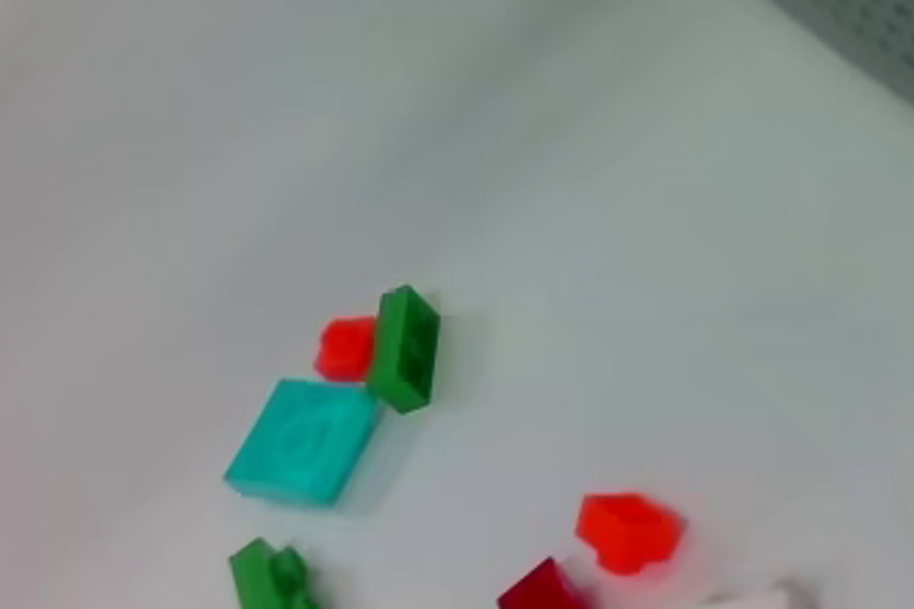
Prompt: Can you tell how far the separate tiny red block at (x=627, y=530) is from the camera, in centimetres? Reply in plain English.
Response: The distance from the camera to the separate tiny red block at (x=627, y=530) is 35.2 centimetres.

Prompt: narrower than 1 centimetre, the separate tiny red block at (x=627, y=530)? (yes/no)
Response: No

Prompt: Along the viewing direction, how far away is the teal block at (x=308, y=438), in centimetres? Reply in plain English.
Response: In camera coordinates, the teal block at (x=308, y=438) has a depth of 43.0 centimetres.

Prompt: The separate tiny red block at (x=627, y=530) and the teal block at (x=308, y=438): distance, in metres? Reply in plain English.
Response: The actual distance between the separate tiny red block at (x=627, y=530) and the teal block at (x=308, y=438) is close to 0.115 metres.

